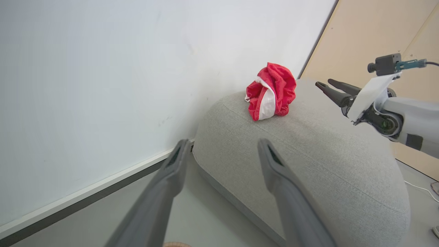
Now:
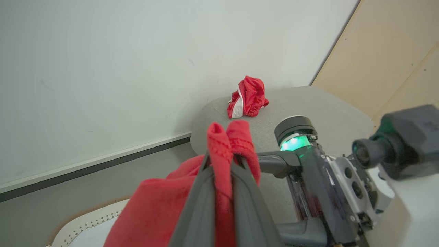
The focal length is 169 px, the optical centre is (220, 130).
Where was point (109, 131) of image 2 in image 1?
[77, 157]
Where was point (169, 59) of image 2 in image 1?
[163, 42]
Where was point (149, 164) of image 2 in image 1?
[141, 193]
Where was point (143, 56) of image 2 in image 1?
[125, 35]
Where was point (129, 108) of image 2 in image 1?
[106, 119]
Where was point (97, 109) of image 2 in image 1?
[53, 125]
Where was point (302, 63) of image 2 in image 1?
[295, 55]
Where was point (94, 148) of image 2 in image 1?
[56, 185]
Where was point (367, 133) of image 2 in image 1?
hidden
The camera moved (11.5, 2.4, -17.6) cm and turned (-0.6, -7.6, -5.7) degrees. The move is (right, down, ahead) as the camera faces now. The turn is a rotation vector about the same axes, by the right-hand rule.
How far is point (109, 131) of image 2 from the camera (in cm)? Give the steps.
Same point in image 1: (77, 157)
Lens distortion: small
Without the rotation = (77, 157) rotated by (0.6, 7.6, 5.7) degrees = (110, 141)
Disparity in y = 141 - 131 = 10 px
Pixels from centre = 141 - 130 = 11 px
Depth = (focal length * move down - pixels from centre * move ahead) / disparity = (169 * 2.4 - 11 * (-17.6)) / 10 = (405.6 - (-193.6)) / 10 = 599.2 / 10 = 59.9 cm
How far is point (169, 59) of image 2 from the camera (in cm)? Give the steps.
Same point in image 1: (163, 42)
Lens distortion: small
Without the rotation = (163, 42) rotated by (0.6, 7.6, 5.7) degrees = (195, 39)
Disparity in x = 195 - 169 = 26 px
Pixels from centre = 195 - 220 = -25 px
Depth = (focal length * move right - pixels from centre * move ahead) / disparity = (169 * 11.5 - (-25) * (-17.6)) / 26 = (1943.5 - 440) / 26 = 1503.5 / 26 = 57.8 cm
